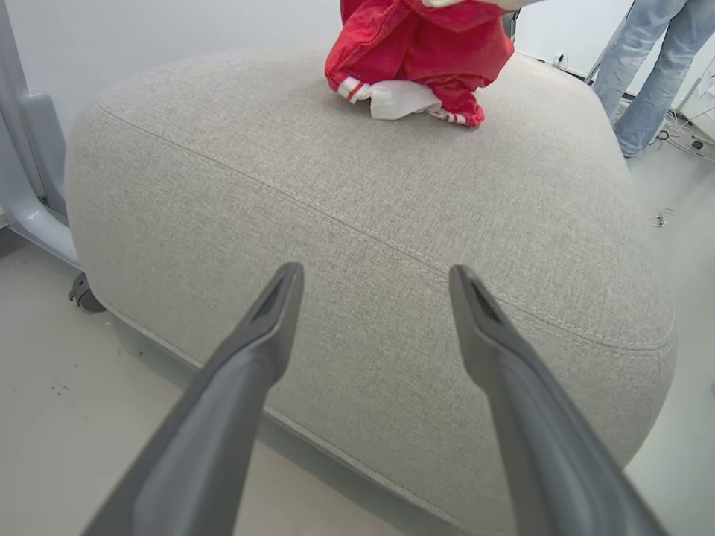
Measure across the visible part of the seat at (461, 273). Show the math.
Actual size ≈ 48.1 cm
Endpoints: (145, 73), (663, 401)
Size in the image = √((663 − 145)² + (401 − 73)²) = 613 px
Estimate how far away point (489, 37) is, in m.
0.290
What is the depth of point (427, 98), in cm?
32.8
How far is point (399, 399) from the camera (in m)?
0.254
